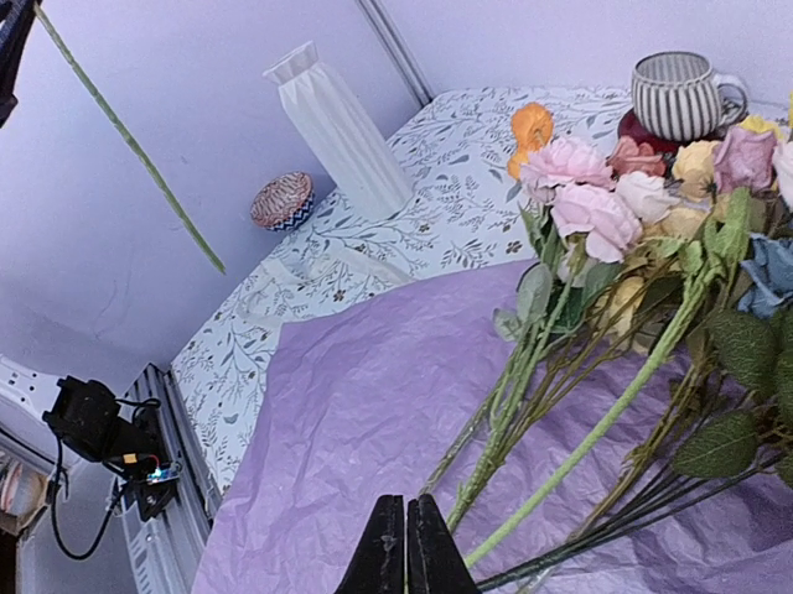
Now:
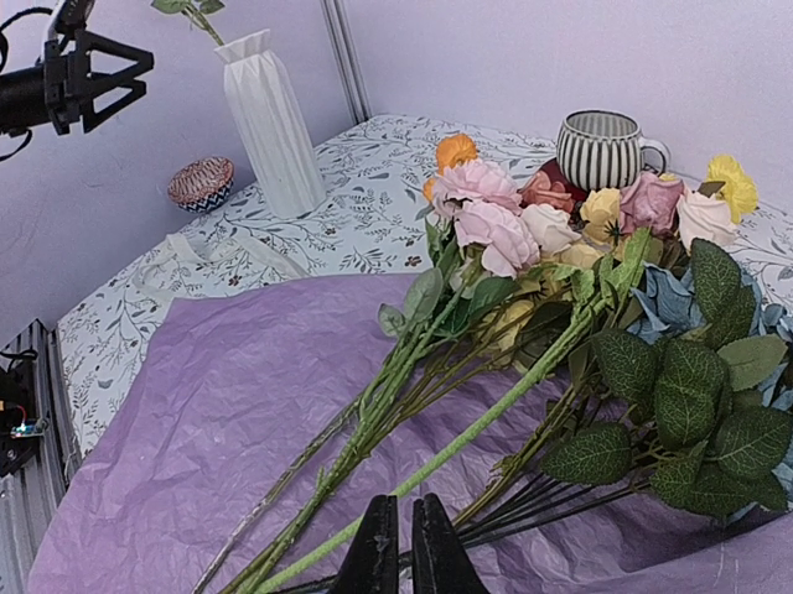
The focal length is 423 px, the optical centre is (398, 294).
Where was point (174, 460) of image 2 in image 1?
[312, 487]
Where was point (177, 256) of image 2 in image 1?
[276, 280]
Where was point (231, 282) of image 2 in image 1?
[335, 298]
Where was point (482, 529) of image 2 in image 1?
[621, 521]
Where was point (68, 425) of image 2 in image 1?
[202, 463]
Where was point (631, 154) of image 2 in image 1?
[709, 95]
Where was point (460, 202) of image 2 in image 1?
[552, 188]
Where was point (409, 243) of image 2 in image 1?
[506, 227]
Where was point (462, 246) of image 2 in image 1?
[564, 236]
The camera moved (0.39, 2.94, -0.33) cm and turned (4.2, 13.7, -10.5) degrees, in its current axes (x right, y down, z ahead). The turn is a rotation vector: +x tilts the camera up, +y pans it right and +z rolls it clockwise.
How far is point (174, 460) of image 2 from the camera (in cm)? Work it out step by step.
Match in image 1: (312, 487)
Lens distortion: too large to triangulate
Depth: about 28.7 cm
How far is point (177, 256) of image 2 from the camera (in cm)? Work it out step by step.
Match in image 1: (276, 280)
Lens distortion: too large to triangulate
Depth: about 53.8 cm
